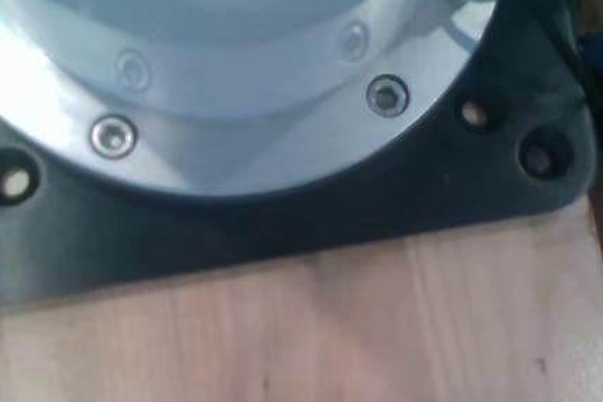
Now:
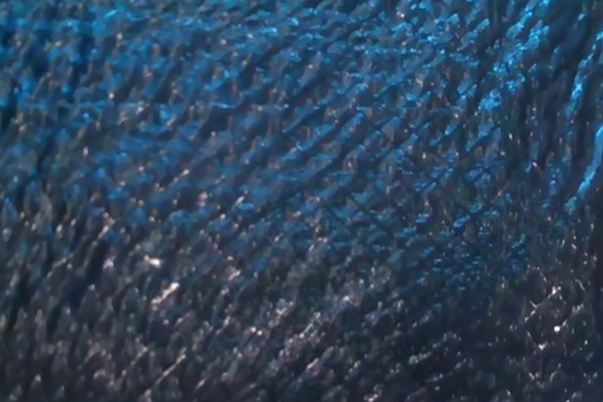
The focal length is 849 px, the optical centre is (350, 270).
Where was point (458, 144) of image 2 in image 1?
out of view
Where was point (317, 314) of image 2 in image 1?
out of view
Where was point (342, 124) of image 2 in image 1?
out of view
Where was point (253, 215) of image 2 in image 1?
out of view
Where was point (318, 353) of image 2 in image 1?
out of view
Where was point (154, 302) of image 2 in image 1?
out of view
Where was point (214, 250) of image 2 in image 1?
out of view
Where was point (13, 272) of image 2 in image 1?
out of view
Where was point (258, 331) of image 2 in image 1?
out of view
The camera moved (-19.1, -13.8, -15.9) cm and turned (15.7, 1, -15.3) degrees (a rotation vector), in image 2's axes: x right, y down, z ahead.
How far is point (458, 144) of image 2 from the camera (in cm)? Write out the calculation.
In image 1: out of view, so can't triangulate
Depth: about 27.9 cm
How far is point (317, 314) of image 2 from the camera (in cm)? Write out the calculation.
In image 1: out of view, so can't triangulate
Depth: about 24.6 cm
